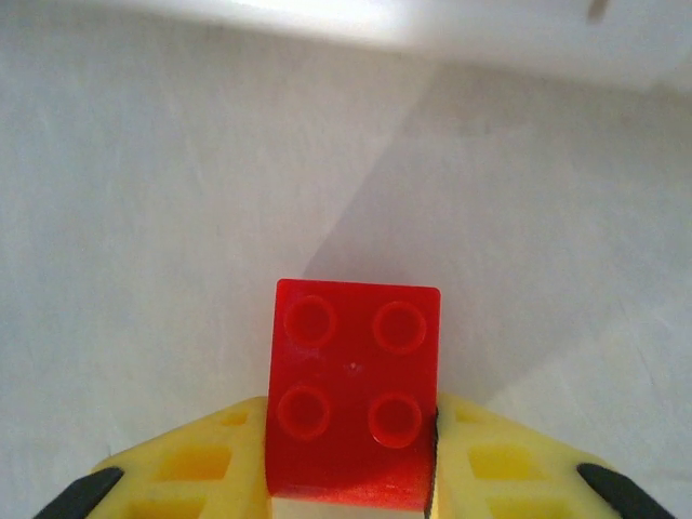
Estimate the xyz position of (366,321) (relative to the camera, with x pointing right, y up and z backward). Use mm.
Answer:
(5, -11, -77)

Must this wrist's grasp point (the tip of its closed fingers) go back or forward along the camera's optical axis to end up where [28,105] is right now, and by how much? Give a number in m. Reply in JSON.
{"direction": "forward", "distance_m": 0.018}

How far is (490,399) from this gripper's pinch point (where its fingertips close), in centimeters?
3.3

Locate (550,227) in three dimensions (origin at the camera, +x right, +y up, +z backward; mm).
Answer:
(48, 8, -97)

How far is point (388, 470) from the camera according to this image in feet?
0.242

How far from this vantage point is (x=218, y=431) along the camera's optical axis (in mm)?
75

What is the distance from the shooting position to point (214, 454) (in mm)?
70

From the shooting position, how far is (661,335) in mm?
94

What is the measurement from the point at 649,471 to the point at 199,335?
106 mm

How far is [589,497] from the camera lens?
0.181 feet

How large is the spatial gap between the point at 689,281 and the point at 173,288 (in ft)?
0.391

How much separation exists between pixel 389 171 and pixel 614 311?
6.0 cm

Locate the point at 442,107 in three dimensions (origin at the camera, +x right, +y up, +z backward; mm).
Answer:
(24, 37, -101)

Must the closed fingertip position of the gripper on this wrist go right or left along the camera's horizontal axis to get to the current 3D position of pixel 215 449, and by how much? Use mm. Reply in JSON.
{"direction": "left", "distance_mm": 22}

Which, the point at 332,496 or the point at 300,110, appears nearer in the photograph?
the point at 332,496

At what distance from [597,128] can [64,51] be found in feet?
0.443

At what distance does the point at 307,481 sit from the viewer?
7.4 centimetres

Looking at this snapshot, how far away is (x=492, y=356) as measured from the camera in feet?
0.316

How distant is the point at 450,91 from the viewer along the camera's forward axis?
0.332ft

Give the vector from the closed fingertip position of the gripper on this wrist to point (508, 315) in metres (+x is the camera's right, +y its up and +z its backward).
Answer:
(0.037, 0.023, -0.004)

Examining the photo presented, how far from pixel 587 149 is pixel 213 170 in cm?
8.9

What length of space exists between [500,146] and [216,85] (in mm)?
71

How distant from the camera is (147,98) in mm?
108

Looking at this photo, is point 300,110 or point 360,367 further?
point 300,110
